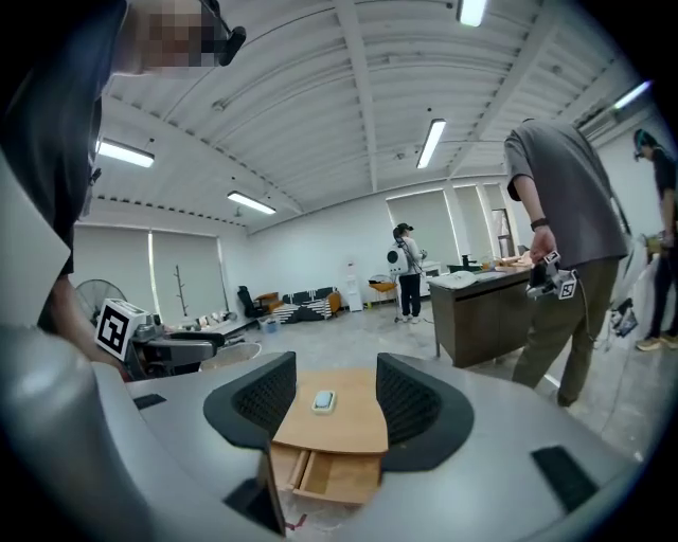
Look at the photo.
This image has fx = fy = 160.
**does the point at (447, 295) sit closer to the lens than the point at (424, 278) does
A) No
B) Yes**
B

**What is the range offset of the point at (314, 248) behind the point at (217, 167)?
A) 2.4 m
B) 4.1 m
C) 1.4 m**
A

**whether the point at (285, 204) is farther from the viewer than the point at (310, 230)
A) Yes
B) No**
B

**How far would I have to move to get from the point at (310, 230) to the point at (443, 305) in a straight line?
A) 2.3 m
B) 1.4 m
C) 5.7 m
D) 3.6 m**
D

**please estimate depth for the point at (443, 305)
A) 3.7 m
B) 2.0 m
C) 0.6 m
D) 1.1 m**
D

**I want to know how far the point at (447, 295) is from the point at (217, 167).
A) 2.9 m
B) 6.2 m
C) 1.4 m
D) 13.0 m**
A

